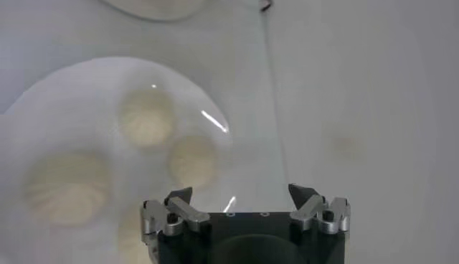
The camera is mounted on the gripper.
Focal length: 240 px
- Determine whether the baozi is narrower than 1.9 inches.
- No.
